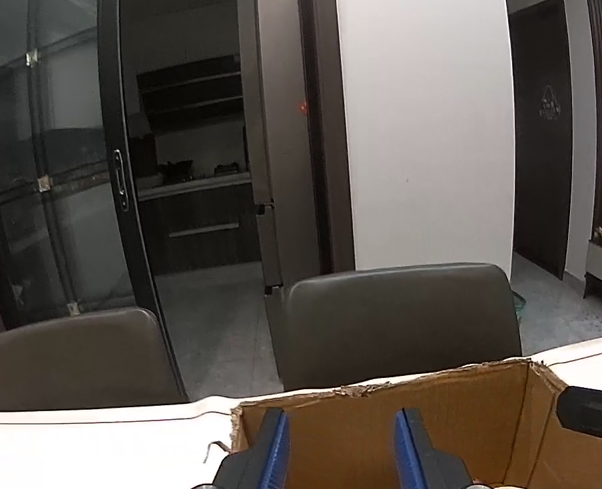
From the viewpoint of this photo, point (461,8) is 1.15 m away.
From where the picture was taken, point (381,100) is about 1.24 m away.
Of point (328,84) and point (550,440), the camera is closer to point (550,440).
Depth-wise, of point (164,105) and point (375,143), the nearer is point (375,143).
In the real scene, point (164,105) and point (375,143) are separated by 2.59 m, point to point.
